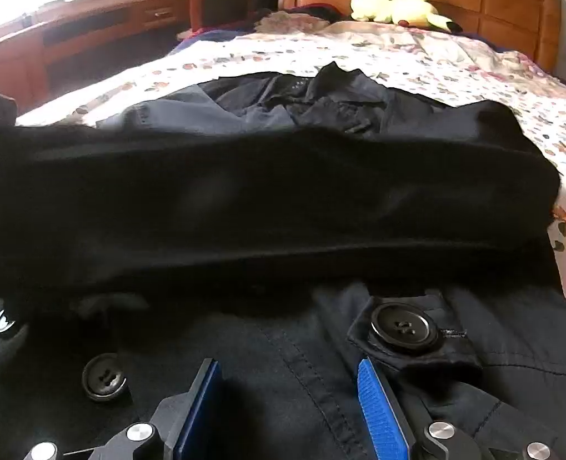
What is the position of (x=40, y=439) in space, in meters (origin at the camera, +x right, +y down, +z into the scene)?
(-0.100, 0.079, 0.091)

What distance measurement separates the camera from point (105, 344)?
0.13 meters

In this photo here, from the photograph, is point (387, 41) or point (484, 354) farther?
point (387, 41)

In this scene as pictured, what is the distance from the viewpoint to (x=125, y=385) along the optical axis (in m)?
0.11

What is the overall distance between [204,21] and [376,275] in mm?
1379

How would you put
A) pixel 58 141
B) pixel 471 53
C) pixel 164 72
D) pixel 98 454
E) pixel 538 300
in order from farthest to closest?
pixel 471 53 → pixel 164 72 → pixel 538 300 → pixel 58 141 → pixel 98 454

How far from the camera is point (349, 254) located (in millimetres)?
145

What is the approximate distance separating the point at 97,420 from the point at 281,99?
0.41 meters

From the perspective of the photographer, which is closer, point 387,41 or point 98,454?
point 98,454

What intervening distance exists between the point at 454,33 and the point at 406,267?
1.54 meters

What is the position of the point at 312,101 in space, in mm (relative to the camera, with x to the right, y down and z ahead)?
(37, -168, 421)

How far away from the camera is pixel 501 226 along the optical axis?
0.516 ft

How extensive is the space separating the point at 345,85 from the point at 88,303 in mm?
465

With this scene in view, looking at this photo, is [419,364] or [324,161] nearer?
[419,364]

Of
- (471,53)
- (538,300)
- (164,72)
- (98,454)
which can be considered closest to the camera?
(98,454)

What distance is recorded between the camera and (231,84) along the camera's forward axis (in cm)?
48.0

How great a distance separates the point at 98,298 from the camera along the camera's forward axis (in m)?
0.14

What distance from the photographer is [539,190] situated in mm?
161

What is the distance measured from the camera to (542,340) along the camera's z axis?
0.408 ft

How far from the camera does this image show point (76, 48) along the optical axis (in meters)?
1.09

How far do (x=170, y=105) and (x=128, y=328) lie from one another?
12.75 inches

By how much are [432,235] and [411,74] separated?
2.116 ft

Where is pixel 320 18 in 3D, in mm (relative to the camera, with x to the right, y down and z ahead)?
(168, -1035, 1415)
